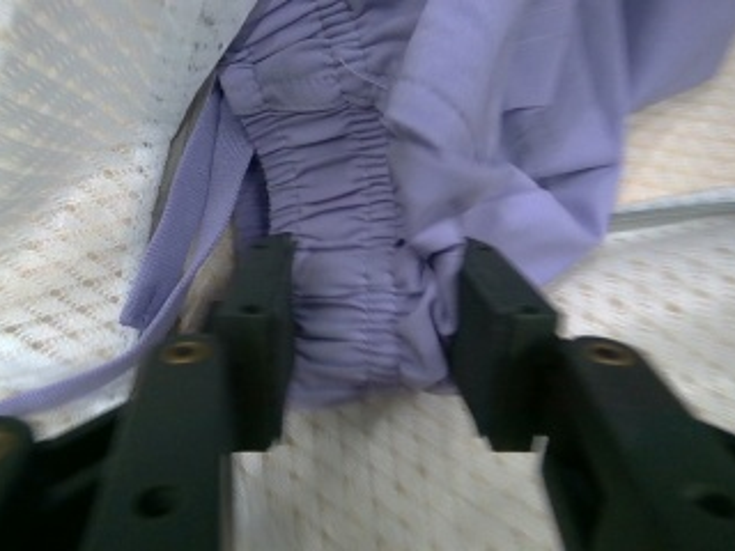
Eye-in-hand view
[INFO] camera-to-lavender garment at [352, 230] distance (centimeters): 9.9
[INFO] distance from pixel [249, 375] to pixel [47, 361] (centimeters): 7.1
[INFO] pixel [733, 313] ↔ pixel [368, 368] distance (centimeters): 10.6
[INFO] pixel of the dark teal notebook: Not in view
